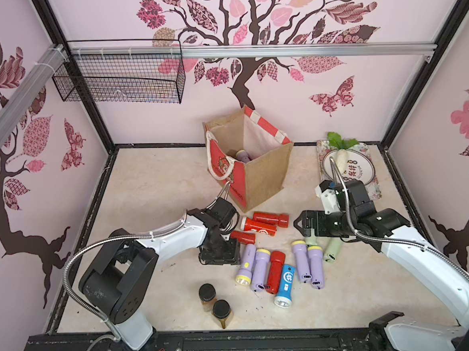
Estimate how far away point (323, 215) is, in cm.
73.4
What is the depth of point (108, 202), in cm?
106.1
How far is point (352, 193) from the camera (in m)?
0.63
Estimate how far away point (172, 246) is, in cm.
55.6
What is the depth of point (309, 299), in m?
0.84
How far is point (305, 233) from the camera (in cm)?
73.4
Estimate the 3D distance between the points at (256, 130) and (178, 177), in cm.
35.3
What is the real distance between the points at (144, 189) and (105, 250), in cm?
62.7
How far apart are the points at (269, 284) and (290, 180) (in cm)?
42.2
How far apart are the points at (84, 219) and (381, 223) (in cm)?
98.4
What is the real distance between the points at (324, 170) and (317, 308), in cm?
50.4
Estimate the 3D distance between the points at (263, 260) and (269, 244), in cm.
8.1
